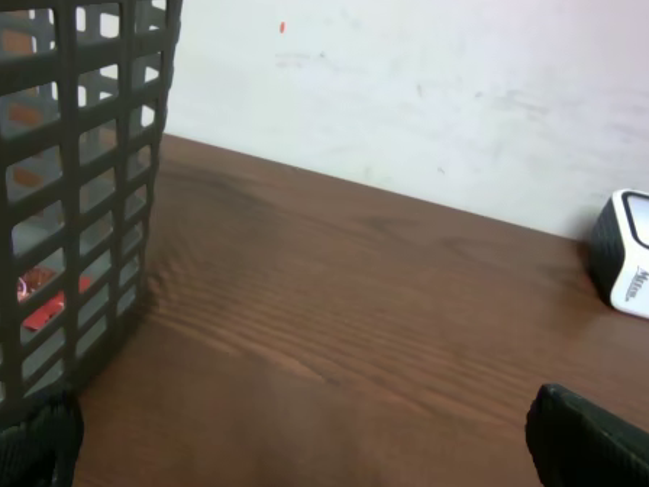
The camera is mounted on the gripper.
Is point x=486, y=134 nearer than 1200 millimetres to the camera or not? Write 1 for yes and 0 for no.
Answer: 1
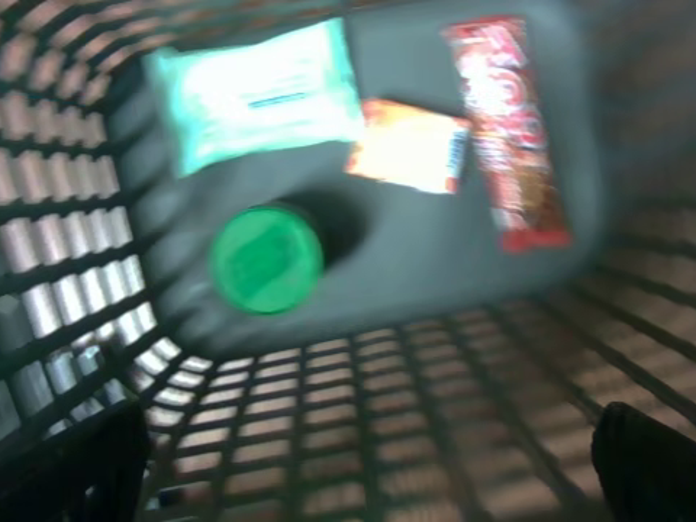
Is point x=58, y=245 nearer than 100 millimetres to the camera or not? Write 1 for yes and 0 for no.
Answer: 0
